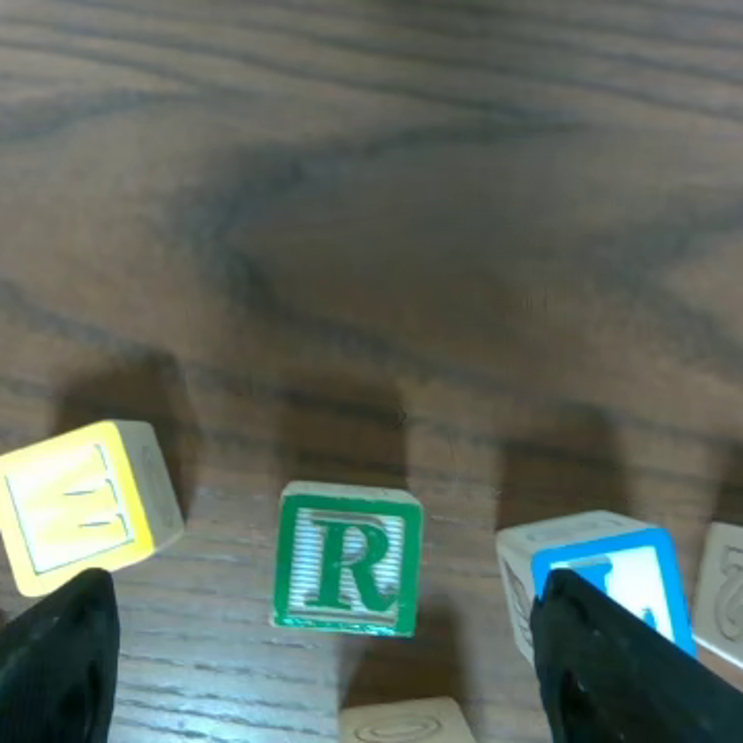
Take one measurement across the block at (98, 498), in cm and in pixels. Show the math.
Real size: about 3.9 cm
Opposite edges: (1, 532), (169, 474)
Apparent size = sqrt((169 - 1)^2 + (532 - 474)^2) = 178 px
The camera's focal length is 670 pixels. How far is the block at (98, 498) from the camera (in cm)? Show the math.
Distance = focal length * real size / apparent size = 670 * 3.9 / 178 = 14.7 cm
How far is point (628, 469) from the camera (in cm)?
17.0
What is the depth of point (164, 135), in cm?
17.9
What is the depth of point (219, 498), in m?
0.17
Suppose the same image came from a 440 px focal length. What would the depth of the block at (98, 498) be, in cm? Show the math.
Distance = focal length * real size / apparent size = 440 * 3.9 / 178 = 9.6 cm
